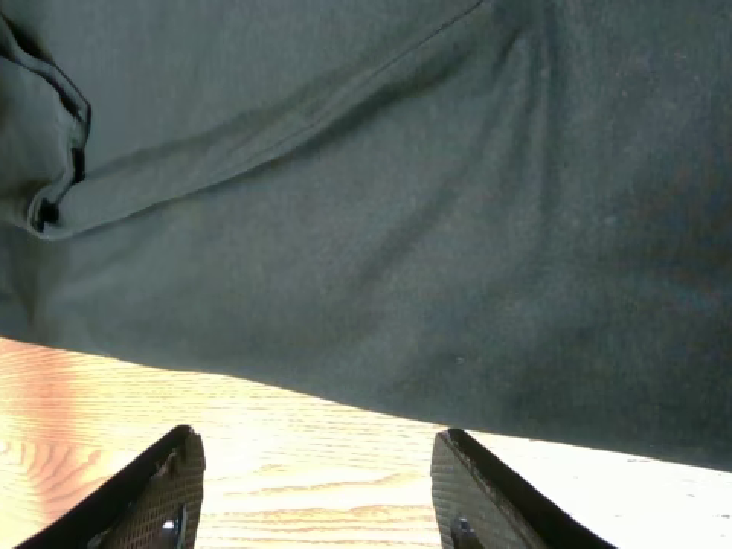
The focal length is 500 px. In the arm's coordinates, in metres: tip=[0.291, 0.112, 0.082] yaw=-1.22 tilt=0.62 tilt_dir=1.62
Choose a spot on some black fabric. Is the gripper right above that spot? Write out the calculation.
Black fabric: pixel (430, 211)
Spot straight below the gripper: (471, 318)
Gap right in the picture ≈ -0.017 m
Gap up in the picture ≈ 0.035 m
Picture right, in the arm's axes = (cos(yaw), sin(yaw)) = (cos(-1.22), sin(-1.22)) = (0.344, -0.939)
Picture up, in the arm's axes = (-sin(yaw), cos(yaw)) = (0.939, 0.344)
Move = gap right × picture right + gap up × picture up = -0.017 × (0.344, -0.939) + 0.035 × (0.939, 0.344) = (0.027, 0.028) m
Target = tip + move = (0.291, 0.112) + (0.027, 0.028) = (0.318, 0.140) m
Distance to move = √(0.027² + 0.028²) = 0.039 m
Lined up (within 0.02 m)? 0.039 ≥ 0.02, so no
